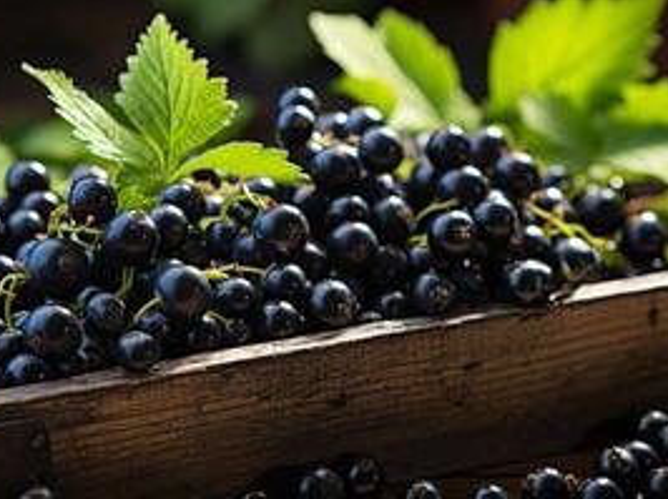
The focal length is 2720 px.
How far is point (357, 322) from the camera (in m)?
0.808
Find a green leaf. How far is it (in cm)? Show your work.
Pixel: (172, 96)
Edge pixels: (149, 26), (192, 151)
Span in pixels = √((192 - 149)² + (151 - 26)²) = 132 px
Actual span ≈ 3.9 cm
Distance from the camera = focal length · actual span / span in pixels = 2720 · 3.9 / 132 = 80.4 cm
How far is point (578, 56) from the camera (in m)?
0.948
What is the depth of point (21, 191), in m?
0.824
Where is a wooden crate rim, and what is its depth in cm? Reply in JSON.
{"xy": [267, 349], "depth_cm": 77.8}
